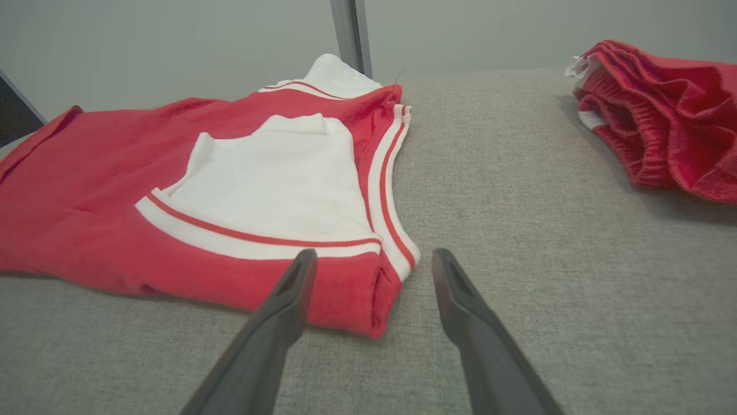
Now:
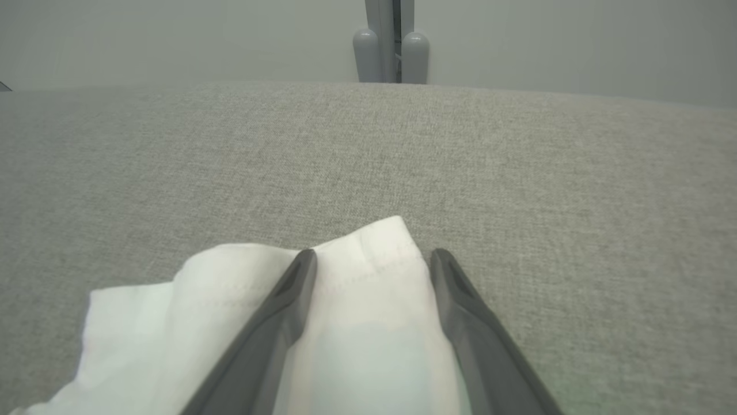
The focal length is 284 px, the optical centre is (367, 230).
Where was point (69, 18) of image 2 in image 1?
[134, 94]
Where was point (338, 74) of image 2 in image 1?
hidden
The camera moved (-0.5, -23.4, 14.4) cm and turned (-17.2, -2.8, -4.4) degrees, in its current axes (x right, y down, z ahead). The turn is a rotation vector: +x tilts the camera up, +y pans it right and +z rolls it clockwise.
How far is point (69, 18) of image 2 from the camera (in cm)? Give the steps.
Match in image 1: (134, 94)
Lens distortion: too large to triangulate
Depth ≈ 50.2 cm
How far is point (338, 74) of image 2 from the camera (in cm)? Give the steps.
Match in image 1: hidden, so can't triangulate
Depth ≈ 50.1 cm
